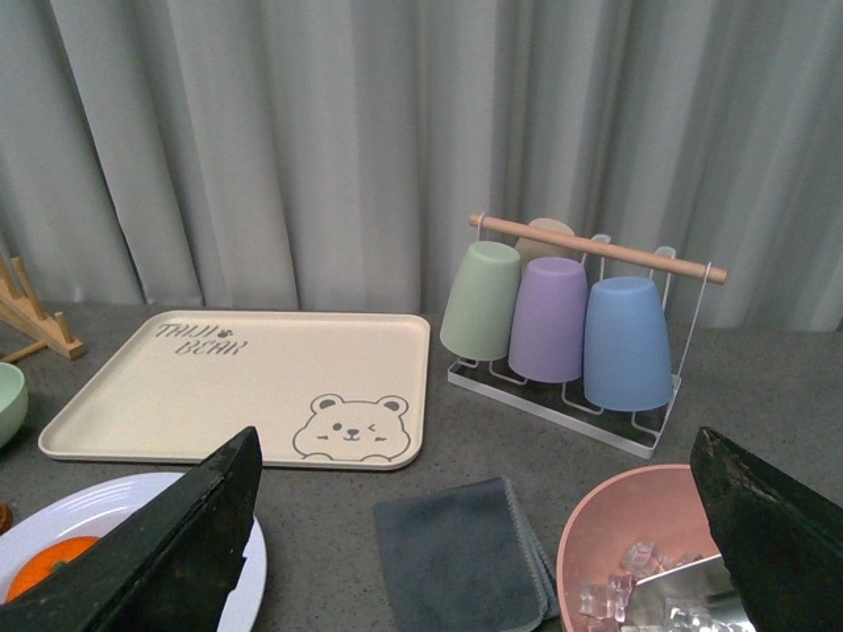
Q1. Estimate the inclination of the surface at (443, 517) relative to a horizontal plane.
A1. 6 degrees

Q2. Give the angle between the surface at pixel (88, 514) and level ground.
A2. 27 degrees

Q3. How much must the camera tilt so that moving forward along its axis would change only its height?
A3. 61 degrees

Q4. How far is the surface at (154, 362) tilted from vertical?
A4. 89 degrees

